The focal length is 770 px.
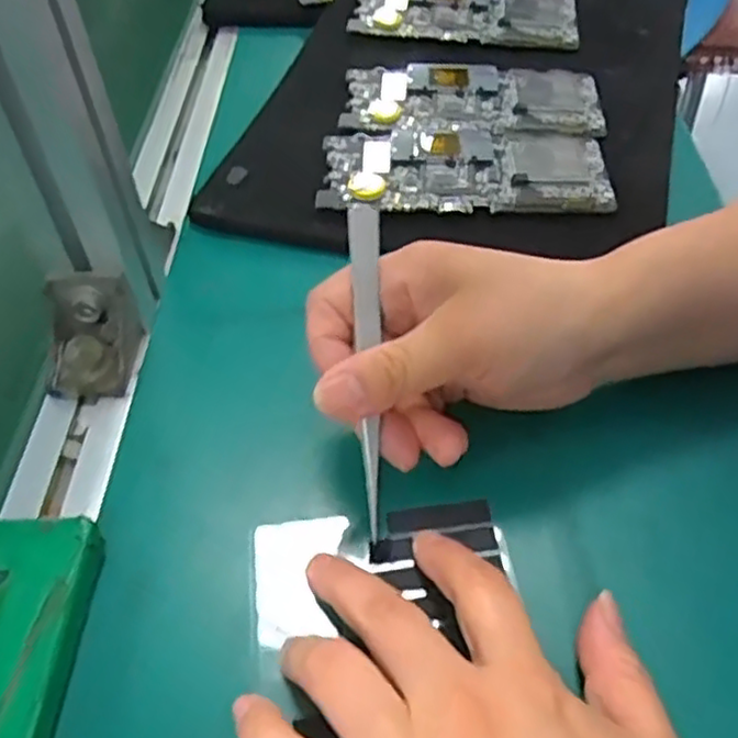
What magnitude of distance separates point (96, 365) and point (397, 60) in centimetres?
28.7

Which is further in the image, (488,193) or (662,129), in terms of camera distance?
(662,129)

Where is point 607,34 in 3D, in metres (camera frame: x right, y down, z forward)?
(0.160, -0.223, 0.513)

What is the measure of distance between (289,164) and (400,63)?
11.7cm

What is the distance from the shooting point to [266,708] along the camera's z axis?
0.222 metres

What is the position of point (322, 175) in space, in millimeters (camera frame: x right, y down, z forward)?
(-26, -107, 422)

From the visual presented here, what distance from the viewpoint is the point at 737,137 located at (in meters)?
1.597

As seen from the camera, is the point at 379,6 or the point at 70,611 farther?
the point at 379,6

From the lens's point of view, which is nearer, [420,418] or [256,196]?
[420,418]

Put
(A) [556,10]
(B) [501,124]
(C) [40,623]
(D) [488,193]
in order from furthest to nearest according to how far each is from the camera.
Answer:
(A) [556,10], (B) [501,124], (D) [488,193], (C) [40,623]

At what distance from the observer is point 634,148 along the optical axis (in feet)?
1.452

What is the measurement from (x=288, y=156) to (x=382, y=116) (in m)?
0.062

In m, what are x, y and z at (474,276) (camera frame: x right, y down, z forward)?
(0.039, -0.034, 0.280)

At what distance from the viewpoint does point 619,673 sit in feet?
0.776

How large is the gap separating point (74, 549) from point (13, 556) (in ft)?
0.069

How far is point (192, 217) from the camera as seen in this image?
0.416 meters

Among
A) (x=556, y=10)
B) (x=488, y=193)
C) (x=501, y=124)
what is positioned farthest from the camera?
(x=556, y=10)

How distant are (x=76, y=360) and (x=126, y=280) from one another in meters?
0.042

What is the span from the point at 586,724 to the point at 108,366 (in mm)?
241

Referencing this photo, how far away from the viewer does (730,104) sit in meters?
1.526

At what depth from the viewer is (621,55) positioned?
502 millimetres

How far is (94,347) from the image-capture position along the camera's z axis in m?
0.338

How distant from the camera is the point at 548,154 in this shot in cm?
42.6
